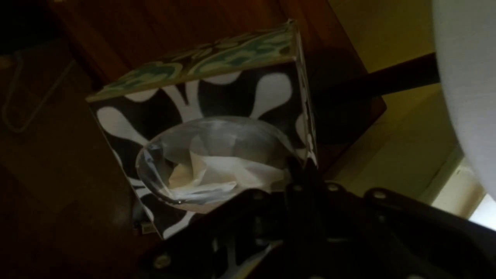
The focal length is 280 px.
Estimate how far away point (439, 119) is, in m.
0.438
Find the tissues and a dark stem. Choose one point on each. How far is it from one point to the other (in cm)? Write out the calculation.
Tissues: pixel (240, 174), depth ≈ 15.9 cm
Dark stem: pixel (402, 75), depth ≈ 34.0 cm
Gap in the image plane ≈ 21.2 cm
Depth gap = 34.0 − 15.9 = 18.1 cm
Total distance = √(gap in the image plane² + depth gap²) = √(21.2² + 18.1²) = 27.9 cm
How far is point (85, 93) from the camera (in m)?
0.803
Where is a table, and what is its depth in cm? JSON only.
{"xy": [186, 23], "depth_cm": 39.5}
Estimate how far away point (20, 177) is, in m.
0.746
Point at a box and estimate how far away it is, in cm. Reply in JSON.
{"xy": [211, 105], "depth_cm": 14.8}
